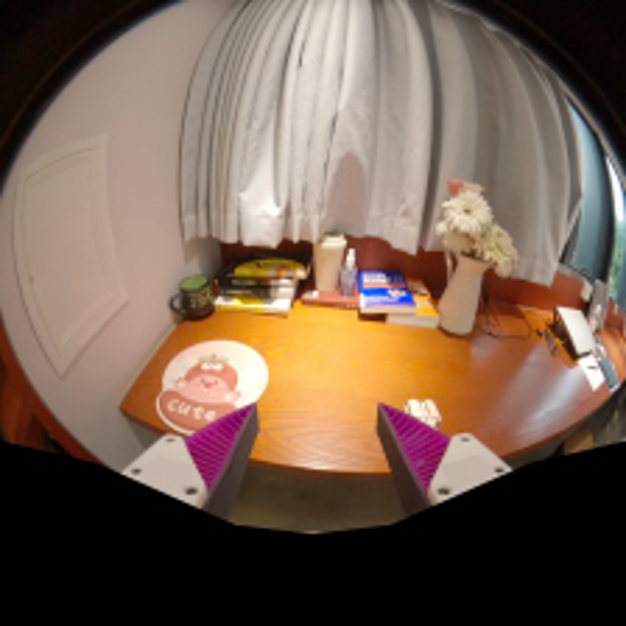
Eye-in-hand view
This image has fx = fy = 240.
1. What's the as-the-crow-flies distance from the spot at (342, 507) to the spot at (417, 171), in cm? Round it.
roughly 122 centimeters
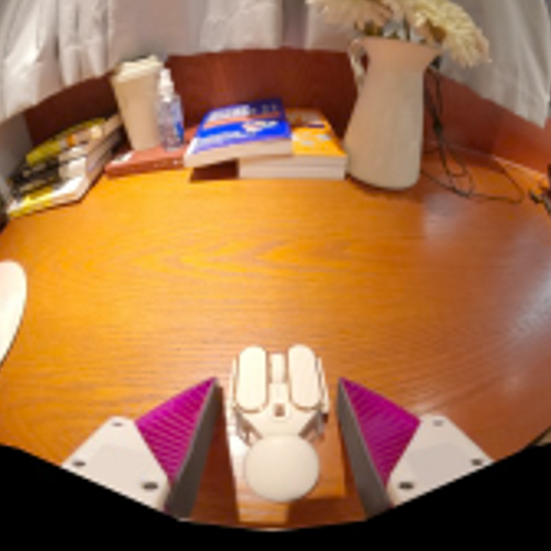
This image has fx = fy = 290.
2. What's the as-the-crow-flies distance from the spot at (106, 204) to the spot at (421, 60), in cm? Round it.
roughly 47 centimeters
